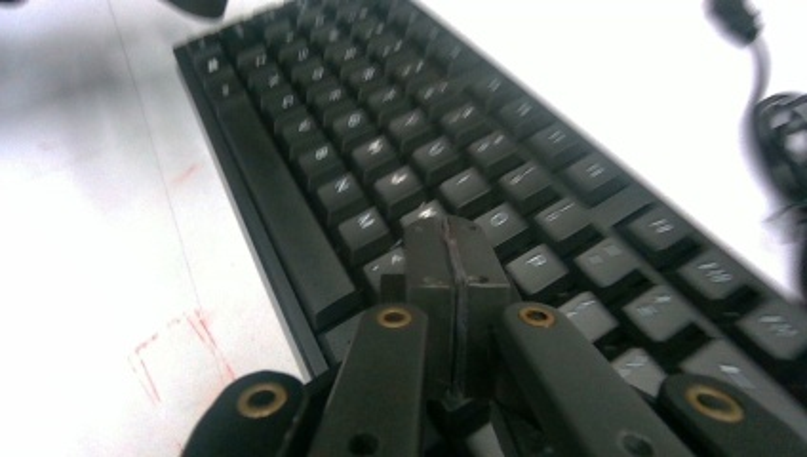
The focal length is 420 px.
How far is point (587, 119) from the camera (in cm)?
18.9
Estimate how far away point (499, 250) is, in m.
0.129
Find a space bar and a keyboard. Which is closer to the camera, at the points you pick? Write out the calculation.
Space bar: pixel (313, 265), depth ≈ 13.5 cm
Keyboard: pixel (377, 132), depth ≈ 16.6 cm
Depths: 13.5 < 16.6
Closer: space bar
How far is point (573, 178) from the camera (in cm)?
14.2
